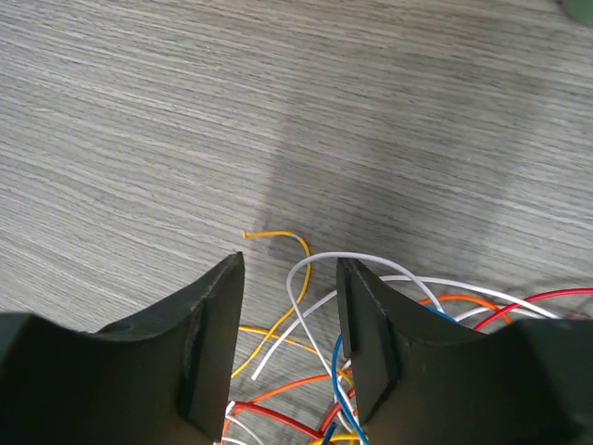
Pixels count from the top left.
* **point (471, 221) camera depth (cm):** 14.0
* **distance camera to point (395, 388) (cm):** 7.0
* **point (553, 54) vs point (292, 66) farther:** point (292, 66)
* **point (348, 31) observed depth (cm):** 14.0
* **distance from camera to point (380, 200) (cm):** 14.8
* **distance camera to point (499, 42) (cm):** 12.6
